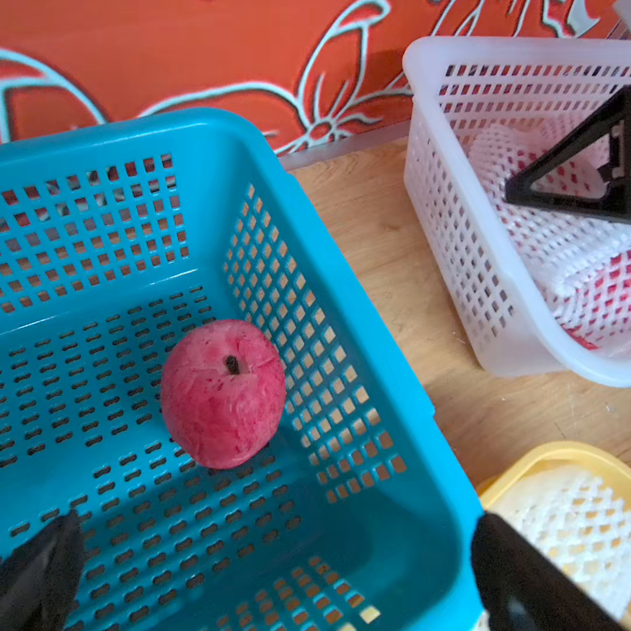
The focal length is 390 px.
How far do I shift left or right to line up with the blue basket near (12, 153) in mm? Just about 133 mm to the left.
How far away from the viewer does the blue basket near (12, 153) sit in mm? I'd say 197 mm.
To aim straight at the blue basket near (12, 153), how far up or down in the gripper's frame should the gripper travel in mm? Just 65 mm up.
